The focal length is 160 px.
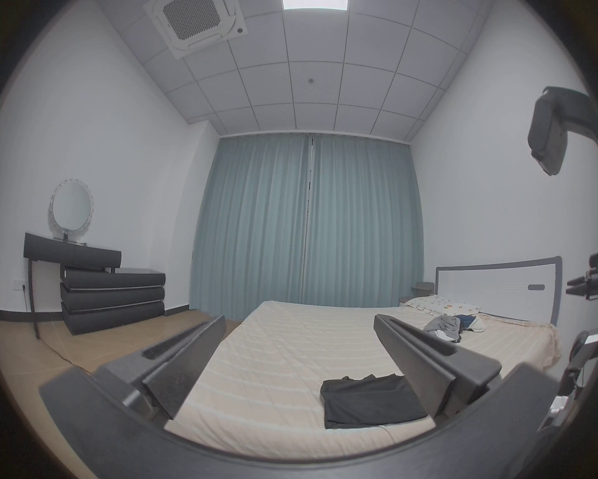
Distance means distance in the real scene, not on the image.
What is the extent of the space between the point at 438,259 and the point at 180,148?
398.9 centimetres

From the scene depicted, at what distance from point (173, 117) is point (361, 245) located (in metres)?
3.353

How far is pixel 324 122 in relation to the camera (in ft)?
6.949

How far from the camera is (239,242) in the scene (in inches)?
84.21

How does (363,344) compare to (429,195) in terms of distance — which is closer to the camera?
(363,344)

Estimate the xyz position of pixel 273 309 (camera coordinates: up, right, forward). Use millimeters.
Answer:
(-618, -217, 1351)

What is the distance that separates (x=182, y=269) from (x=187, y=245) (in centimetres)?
35.0

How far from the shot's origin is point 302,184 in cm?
220.8

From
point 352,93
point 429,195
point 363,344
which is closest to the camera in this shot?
point 363,344

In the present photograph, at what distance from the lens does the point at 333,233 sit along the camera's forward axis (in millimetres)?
2073

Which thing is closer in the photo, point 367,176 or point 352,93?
point 352,93

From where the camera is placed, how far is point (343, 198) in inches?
83.96

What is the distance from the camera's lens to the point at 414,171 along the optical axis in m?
2.111

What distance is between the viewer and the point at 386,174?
2.138m

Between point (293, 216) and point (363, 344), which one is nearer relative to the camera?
point (363, 344)

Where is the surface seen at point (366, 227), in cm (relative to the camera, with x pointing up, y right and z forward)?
(16.0, 91.3, 204.7)

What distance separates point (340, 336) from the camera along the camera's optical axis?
2.791 feet

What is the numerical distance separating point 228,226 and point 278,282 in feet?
3.431

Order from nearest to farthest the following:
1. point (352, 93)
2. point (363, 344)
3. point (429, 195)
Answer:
point (363, 344) < point (352, 93) < point (429, 195)

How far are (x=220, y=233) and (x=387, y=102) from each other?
292.7cm

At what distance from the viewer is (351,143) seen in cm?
227.9

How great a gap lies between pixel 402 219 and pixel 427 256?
621 millimetres

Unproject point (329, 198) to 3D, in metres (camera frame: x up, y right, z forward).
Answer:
(0.559, 0.424, 2.148)
